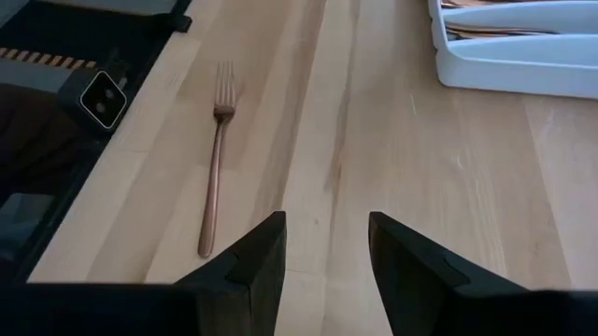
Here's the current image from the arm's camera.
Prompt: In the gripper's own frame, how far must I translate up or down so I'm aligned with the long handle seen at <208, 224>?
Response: 3.0 inches down.

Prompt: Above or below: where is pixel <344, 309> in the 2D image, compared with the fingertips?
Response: Below.

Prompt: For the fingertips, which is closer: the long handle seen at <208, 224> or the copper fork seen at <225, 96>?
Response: The long handle.

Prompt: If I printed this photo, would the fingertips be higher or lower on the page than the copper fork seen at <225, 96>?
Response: Lower.

